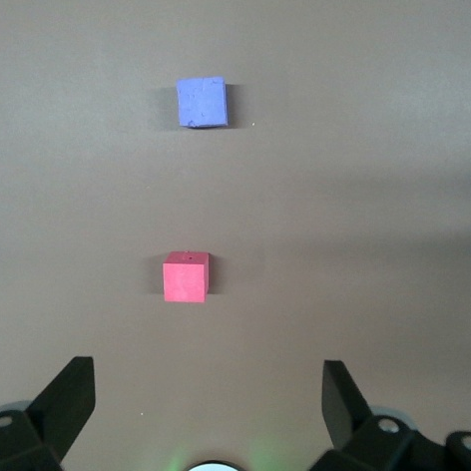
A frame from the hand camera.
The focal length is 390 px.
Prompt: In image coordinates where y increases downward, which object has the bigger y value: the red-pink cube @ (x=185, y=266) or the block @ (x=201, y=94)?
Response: The red-pink cube

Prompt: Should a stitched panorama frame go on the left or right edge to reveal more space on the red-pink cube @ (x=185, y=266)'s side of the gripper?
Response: Left

